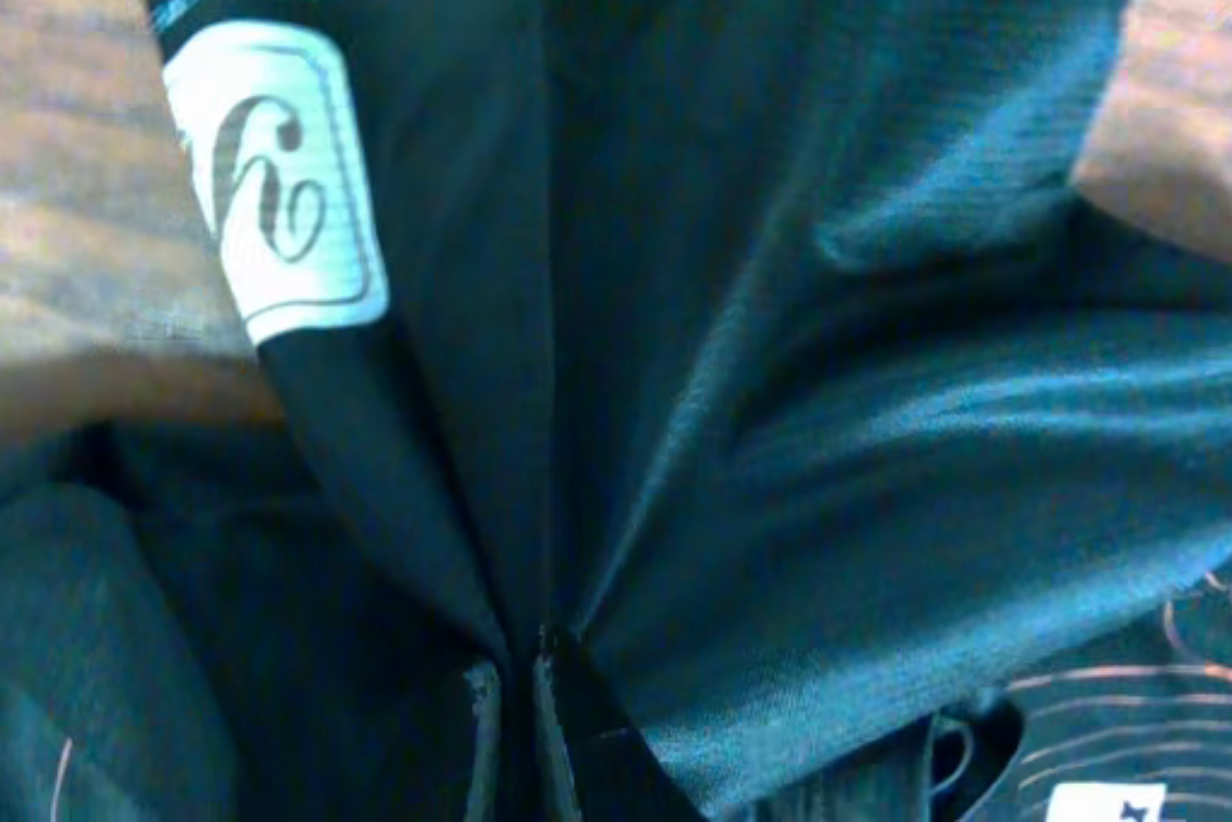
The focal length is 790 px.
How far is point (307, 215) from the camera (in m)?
0.109
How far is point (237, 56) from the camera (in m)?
0.105
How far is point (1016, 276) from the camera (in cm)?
13.0
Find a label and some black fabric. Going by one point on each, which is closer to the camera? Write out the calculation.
Label: at (256, 83), depth ~ 10.6 cm
Black fabric: at (792, 420), depth ~ 12.7 cm
Compare the depths: 10.6 < 12.7
Closer: label
